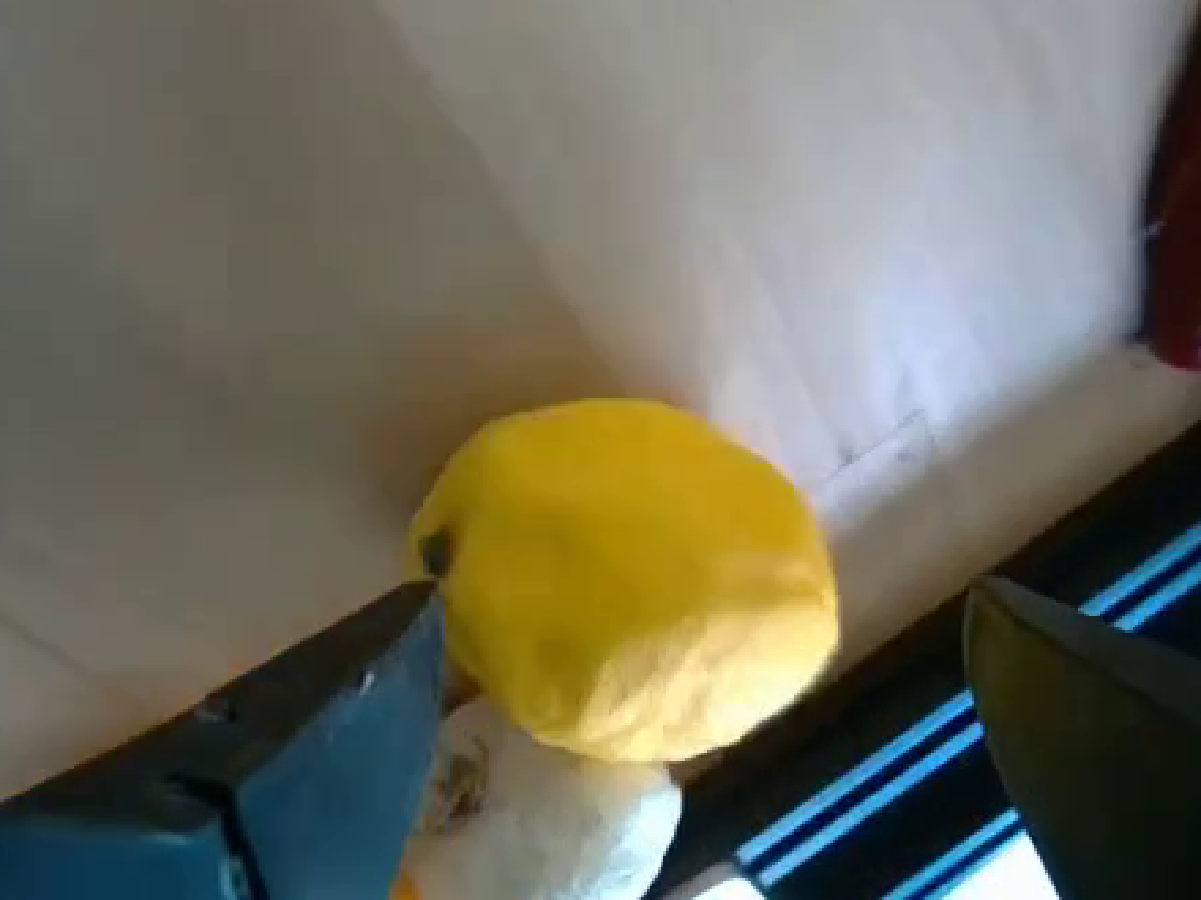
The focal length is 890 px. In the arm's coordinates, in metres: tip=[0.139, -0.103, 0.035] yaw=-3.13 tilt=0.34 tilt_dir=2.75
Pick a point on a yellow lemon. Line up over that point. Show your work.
Yellow lemon: pixel (615, 538)
Where the gripper would land: (686, 598)
Gap right in the picture ≈ -0.007 m
Gap up in the picture ≈ 0.006 m
Picture right, in the arm's axes = (cos(yaw), sin(yaw)) = (cos(-3.13), sin(-3.13)) = (-1.000, -0.012)
Picture up, in the arm's axes = (-sin(yaw), cos(yaw)) = (0.012, -1.000)
Move = gap right · picture right + gap up · picture up = -0.007 · (-1.000, -0.012) + 0.006 · (0.012, -1.000) = (0.007, -0.006) m
New position = tip + move = (0.139, -0.103) + (0.007, -0.006) = (0.146, -0.109) m
Distance to move = √(0.007² + (-0.006)²) = 0.009 m
Already lined up (within 0.02 m)? 0.009 < 0.02, so yes
